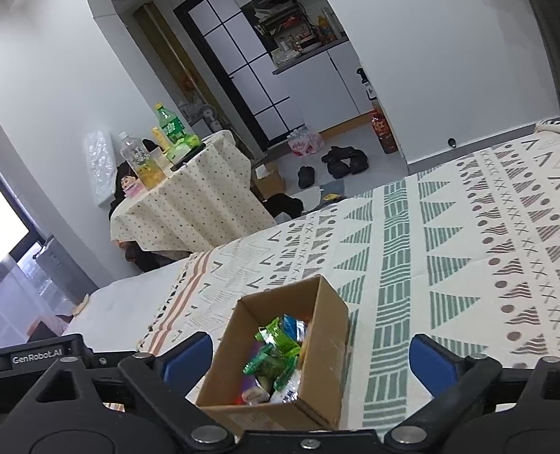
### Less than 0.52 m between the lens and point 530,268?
Yep

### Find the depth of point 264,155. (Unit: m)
3.47

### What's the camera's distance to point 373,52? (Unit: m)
1.35

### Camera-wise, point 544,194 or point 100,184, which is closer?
point 544,194

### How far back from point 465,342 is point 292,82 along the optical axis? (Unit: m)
2.33

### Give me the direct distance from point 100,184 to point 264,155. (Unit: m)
1.97

